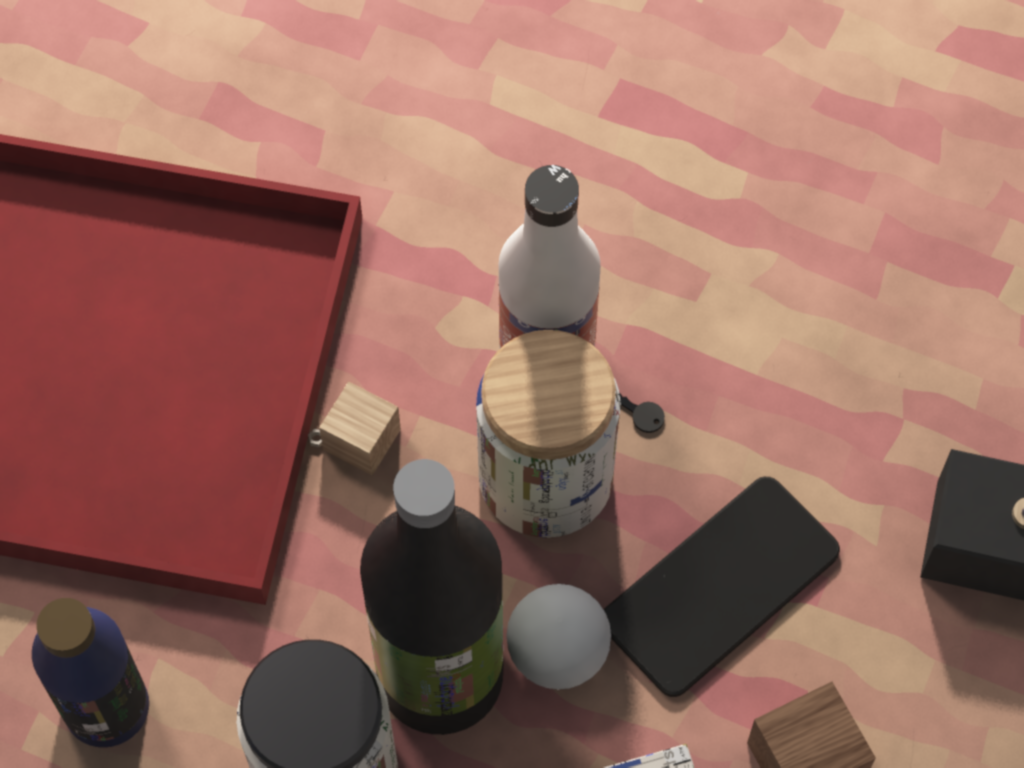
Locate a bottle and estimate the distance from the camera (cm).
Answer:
(549, 263), 140.1 cm

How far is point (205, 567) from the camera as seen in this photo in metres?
1.506

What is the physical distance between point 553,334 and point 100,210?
0.356 m

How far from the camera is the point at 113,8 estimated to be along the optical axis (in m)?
1.676

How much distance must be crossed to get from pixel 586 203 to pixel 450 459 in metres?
0.202

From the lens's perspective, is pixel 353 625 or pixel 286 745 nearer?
pixel 286 745

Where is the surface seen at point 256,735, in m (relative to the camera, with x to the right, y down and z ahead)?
(-0.138, 0.190, 1.328)

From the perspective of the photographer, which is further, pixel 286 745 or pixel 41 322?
pixel 41 322

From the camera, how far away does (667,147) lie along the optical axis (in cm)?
163.1

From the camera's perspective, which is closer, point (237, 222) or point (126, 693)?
point (126, 693)

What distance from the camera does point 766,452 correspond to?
60.67 inches

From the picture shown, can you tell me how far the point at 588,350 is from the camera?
1420mm

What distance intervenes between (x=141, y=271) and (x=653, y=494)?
0.362 m

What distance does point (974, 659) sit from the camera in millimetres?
1485

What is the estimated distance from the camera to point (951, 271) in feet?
5.227

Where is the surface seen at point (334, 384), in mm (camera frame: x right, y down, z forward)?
(-113, 0, 1560)

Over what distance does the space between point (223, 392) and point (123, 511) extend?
0.326 feet

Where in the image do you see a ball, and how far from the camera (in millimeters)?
[558,636], 1428 millimeters

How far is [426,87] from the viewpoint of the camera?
1.650 meters
